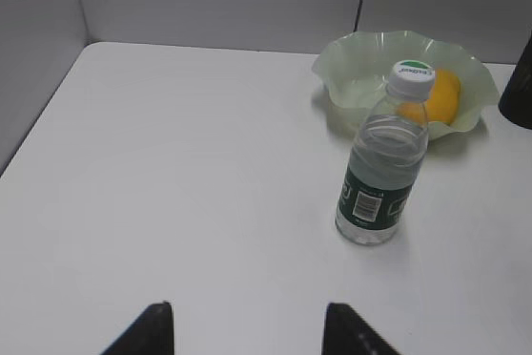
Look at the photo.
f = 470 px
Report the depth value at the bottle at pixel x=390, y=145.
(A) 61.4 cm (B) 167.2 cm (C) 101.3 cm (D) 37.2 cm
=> D
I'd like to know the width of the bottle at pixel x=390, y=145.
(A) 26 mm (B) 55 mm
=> B
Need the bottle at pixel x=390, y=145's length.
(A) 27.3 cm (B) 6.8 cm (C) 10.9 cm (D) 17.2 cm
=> D
